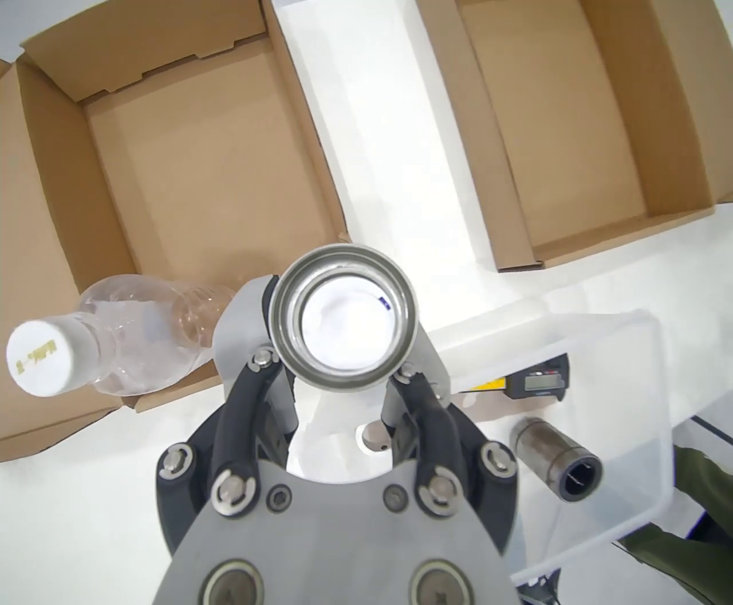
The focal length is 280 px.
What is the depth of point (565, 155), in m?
0.281
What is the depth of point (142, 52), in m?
0.225
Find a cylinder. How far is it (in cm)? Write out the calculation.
Pixel: (555, 457)
Endpoints: (537, 476), (572, 439)
Size in the image = √((572 - 537)² + (476 - 439)²) = 51 px
Real size ≈ 4.8 cm
Depth = focal length · real size / size in the image = 280 · 4.8 / 51 = 26.4 cm
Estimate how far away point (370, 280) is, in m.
0.094
